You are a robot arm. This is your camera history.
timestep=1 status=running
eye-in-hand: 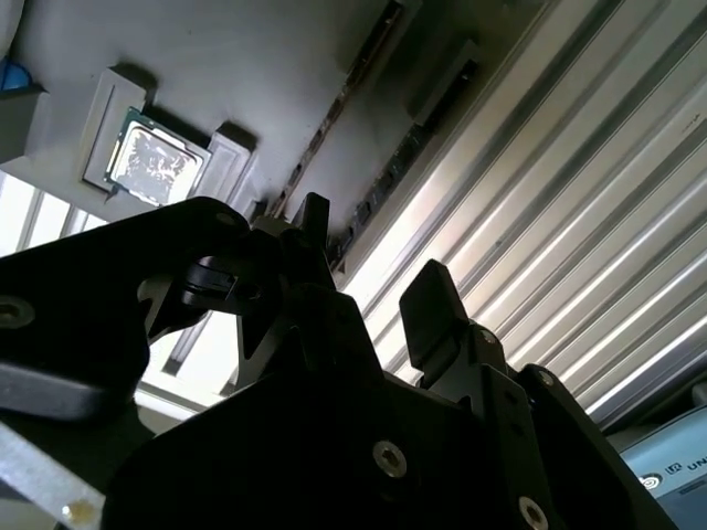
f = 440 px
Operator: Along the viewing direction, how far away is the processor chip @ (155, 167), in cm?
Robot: Roughly 19.0 cm.
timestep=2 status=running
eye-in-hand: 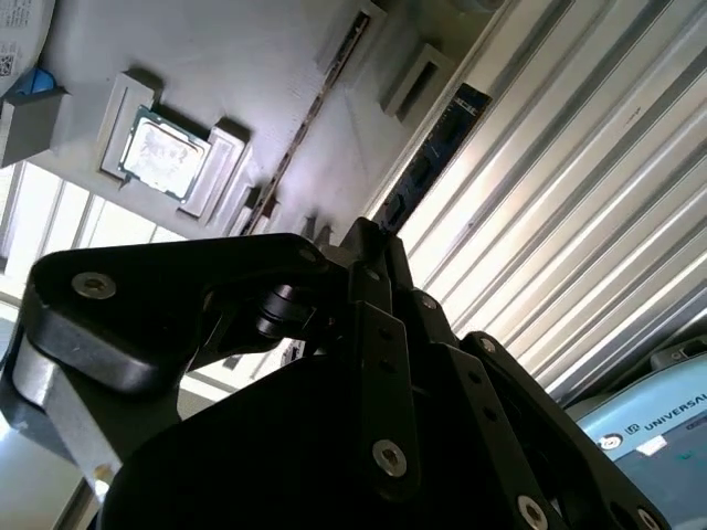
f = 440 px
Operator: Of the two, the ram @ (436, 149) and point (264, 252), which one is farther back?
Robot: I'd go with the ram @ (436, 149).
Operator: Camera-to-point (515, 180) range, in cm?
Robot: The camera is 24.8 cm from point (515, 180).
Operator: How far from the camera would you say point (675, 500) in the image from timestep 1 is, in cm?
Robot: Roughly 29.4 cm from the viewpoint.
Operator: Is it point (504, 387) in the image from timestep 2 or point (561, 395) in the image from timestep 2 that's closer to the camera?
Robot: Point (504, 387) in the image from timestep 2 is the nearer one.
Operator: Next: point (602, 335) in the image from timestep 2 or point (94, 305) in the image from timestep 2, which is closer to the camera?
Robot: Looks like point (94, 305) in the image from timestep 2.
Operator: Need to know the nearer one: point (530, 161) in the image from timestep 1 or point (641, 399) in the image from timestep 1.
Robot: Point (530, 161) in the image from timestep 1, by the look of it.
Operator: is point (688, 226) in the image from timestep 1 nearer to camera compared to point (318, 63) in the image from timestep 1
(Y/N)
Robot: N
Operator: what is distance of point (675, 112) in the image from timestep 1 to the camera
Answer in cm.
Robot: Looks like 20.0 cm.
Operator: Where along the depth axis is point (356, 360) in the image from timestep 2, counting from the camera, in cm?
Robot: Maybe 7.9 cm.
